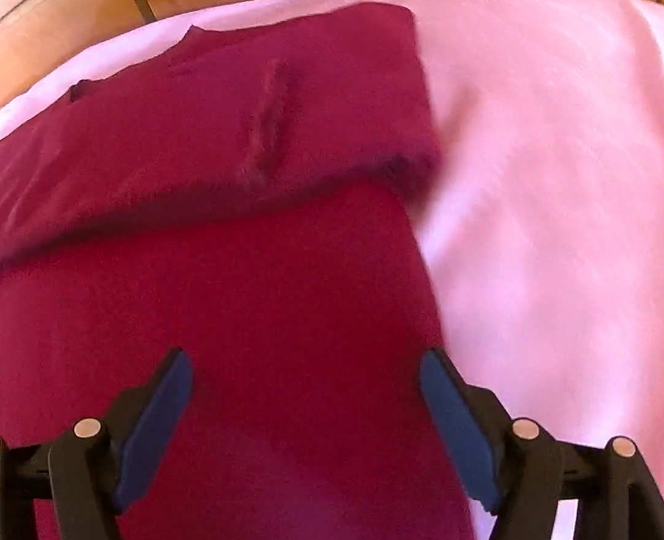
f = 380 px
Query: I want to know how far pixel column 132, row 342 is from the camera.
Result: About 14.3cm
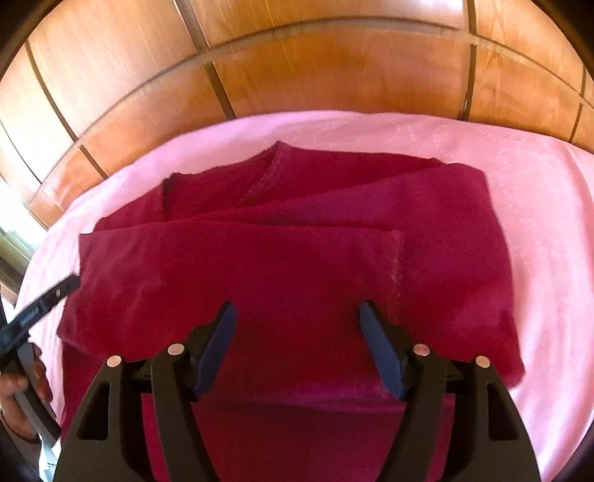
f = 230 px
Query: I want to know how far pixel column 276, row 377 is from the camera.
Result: About 11.3cm
